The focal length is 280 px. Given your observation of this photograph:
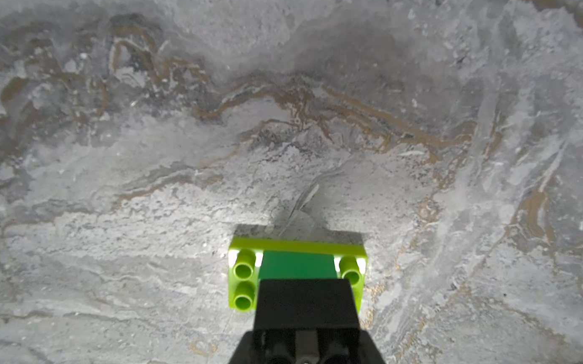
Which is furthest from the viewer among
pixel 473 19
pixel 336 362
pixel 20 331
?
pixel 20 331

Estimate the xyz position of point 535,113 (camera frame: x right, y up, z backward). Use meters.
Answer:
(0.104, 0.027, -0.114)

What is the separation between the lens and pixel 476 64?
0.110m

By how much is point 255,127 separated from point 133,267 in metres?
0.090

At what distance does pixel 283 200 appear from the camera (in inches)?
5.12

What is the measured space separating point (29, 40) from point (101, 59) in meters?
0.027

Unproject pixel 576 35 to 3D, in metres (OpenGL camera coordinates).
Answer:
(0.112, 0.054, -0.105)

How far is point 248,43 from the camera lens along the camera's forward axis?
112mm

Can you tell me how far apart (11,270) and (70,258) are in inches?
1.21

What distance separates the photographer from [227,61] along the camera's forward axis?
11.4 cm

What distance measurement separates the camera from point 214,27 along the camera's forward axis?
4.38 inches

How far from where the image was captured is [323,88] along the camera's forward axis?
0.379 feet

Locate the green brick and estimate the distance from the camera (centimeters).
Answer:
(296, 265), 12.1 centimeters

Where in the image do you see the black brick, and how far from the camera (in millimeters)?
[306,305], 92 millimeters

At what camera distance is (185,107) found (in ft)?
0.394

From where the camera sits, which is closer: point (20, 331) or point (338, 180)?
point (338, 180)

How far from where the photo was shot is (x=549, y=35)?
4.17 inches

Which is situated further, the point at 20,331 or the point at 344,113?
the point at 20,331

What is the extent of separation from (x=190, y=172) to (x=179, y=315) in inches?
2.94
